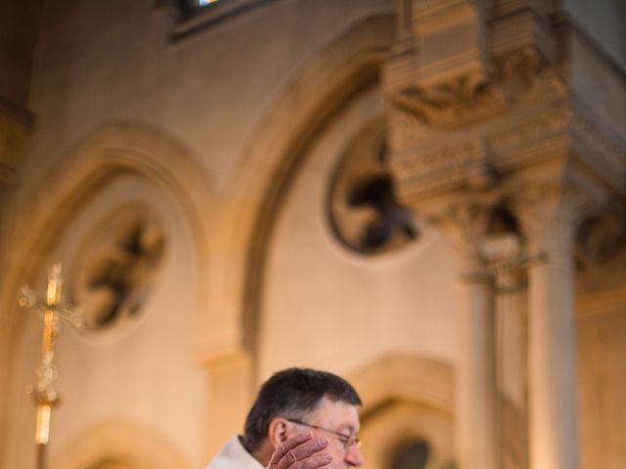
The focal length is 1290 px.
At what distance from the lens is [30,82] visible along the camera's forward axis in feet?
46.5

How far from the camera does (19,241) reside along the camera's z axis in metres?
13.6

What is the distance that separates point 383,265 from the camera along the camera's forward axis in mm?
10406

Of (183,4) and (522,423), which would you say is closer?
(522,423)

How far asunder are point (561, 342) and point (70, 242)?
6927 millimetres

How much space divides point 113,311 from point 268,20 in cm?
335

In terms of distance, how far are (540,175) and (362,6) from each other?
136 inches

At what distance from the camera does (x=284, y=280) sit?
1125cm

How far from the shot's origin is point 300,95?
37.3ft

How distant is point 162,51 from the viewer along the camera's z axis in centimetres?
1290

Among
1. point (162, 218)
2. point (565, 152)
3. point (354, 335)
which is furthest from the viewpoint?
point (162, 218)

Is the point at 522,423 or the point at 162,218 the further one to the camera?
the point at 162,218

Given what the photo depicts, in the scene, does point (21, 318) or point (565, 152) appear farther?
point (21, 318)

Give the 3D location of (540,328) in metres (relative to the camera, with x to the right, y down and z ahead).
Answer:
(1.40, 0.58, 7.96)

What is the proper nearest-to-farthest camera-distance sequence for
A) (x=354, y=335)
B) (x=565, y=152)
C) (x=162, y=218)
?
(x=565, y=152), (x=354, y=335), (x=162, y=218)

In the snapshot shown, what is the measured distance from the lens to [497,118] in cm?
835

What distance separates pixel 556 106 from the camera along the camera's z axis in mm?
8039

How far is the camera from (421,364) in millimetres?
9938

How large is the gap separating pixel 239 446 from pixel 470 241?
538cm

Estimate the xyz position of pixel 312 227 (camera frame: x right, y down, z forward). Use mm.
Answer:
(-4, -64, 11195)

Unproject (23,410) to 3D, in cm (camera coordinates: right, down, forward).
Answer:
(-298, 182, 1332)

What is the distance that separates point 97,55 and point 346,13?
3532mm

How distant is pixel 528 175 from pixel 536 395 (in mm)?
1416
